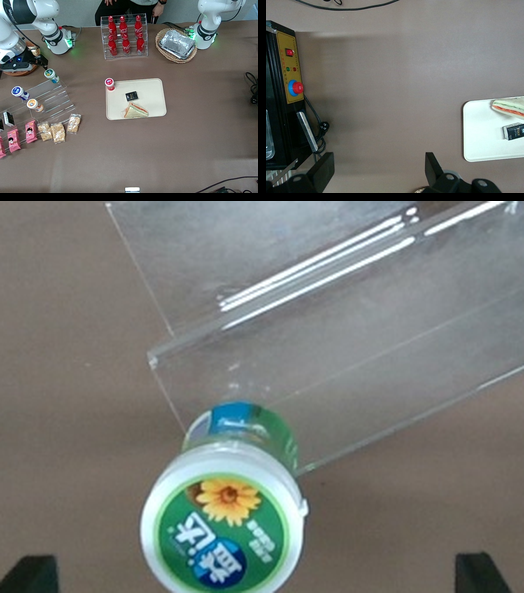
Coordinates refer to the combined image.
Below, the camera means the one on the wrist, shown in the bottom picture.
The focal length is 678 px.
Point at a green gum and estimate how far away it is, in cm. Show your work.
Position in the image: (221, 522)
Endpoints: (167, 467), (299, 553)
Apparent span = sqrt((299 - 167)^2 + (553 - 467)^2) = 158 px
True span: about 5.3 cm
Distance from the camera = focal length * true span / apparent span = 678 * 5.3 / 158 = 22.7 cm
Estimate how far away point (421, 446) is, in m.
0.461
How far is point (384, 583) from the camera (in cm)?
47.5
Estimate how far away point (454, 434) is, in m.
0.460
